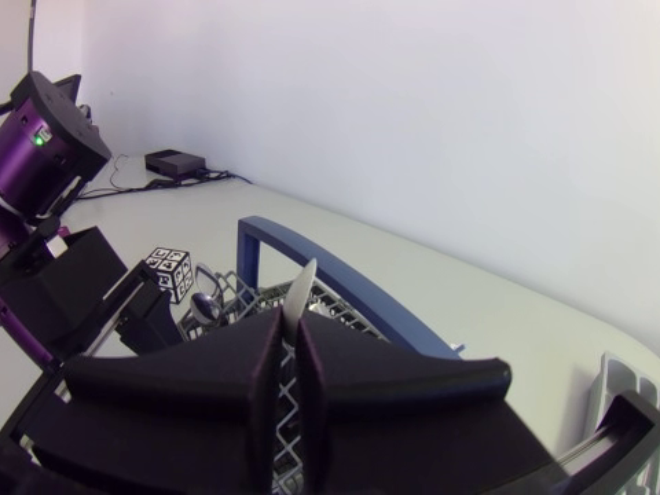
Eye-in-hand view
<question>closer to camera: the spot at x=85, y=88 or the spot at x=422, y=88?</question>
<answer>The closer one is the spot at x=422, y=88.</answer>
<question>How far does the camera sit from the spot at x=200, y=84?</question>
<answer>I'd estimate 89.2 cm.</answer>
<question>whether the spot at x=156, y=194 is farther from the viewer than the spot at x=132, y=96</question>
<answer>Nope.</answer>
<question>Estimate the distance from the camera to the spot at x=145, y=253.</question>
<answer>Maybe 52.9 cm.</answer>
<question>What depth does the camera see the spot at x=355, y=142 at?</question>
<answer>Approximately 69.0 cm.</answer>
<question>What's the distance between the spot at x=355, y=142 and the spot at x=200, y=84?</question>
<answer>~61.8 cm</answer>
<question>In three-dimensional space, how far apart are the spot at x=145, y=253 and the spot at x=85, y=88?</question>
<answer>My estimate is 207.0 cm.</answer>
